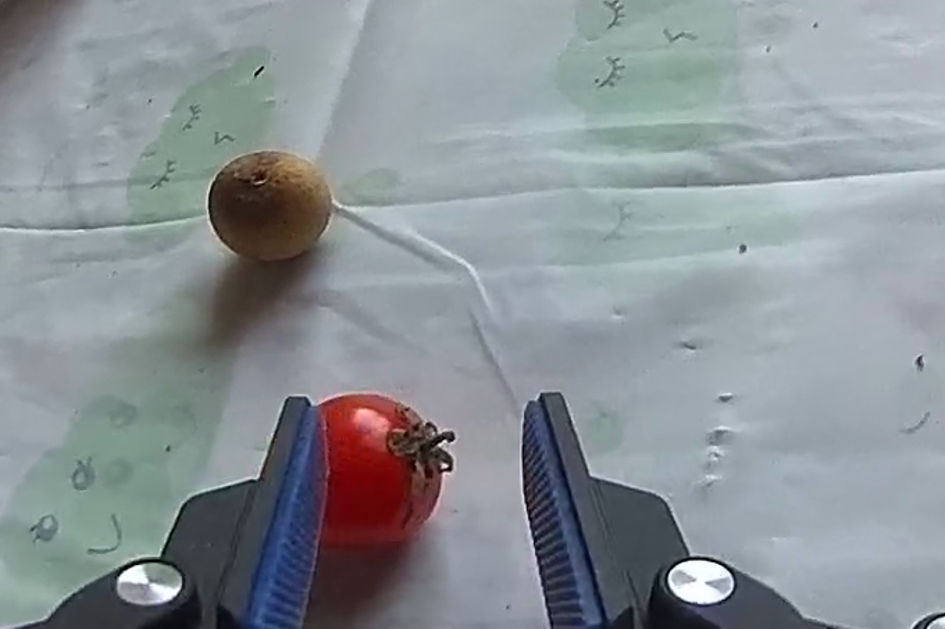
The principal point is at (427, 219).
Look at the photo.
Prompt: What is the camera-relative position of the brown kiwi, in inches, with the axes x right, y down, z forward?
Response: (-1.3, 0.0, 7.2)

